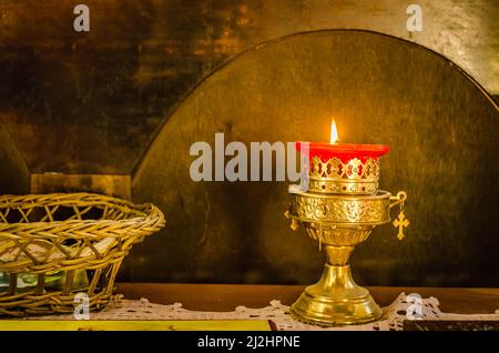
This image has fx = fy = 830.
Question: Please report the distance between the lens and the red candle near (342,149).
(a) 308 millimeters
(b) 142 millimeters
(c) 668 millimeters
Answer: c

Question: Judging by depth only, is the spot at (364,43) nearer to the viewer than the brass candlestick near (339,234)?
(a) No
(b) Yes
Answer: a

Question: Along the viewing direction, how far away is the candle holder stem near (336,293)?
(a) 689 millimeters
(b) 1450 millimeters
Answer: a

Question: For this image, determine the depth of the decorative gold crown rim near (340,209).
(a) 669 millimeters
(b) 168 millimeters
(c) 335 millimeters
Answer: a

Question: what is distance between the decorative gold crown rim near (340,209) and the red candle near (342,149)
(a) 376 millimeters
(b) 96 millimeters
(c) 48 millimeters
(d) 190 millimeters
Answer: c

